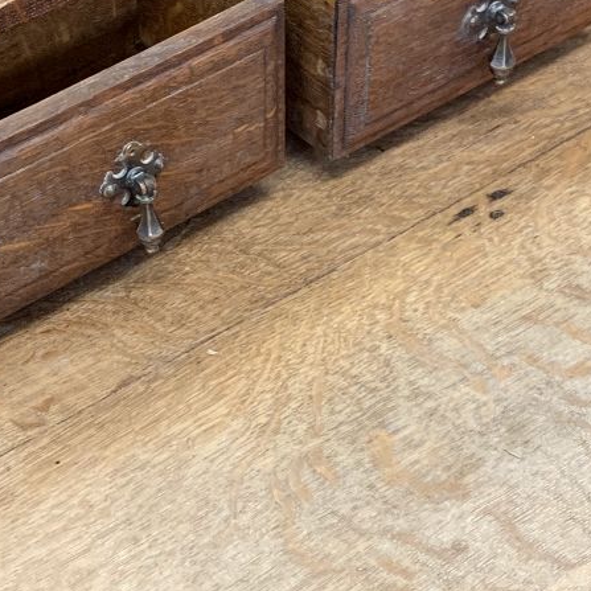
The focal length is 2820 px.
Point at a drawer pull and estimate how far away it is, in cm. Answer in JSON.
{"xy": [138, 188], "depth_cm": 116.1}
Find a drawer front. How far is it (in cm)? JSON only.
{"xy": [73, 152], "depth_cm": 112.9}
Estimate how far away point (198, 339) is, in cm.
116.9
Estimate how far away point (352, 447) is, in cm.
111.8
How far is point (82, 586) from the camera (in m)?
1.077
